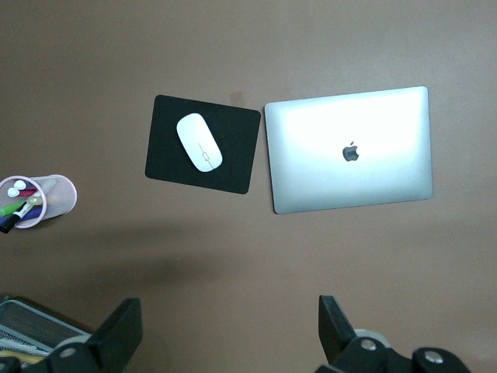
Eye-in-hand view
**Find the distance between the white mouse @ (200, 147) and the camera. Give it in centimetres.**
I'd estimate 55.5 centimetres.

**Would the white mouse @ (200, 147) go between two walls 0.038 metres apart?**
no

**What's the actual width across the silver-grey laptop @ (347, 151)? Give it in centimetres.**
20.8 centimetres or so.

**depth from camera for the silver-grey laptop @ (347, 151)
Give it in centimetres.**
Maybe 56.5 centimetres.

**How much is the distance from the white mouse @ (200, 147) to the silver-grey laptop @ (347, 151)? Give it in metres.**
About 0.274 metres apart.

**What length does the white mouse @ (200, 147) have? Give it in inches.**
Probably 4.4 inches.

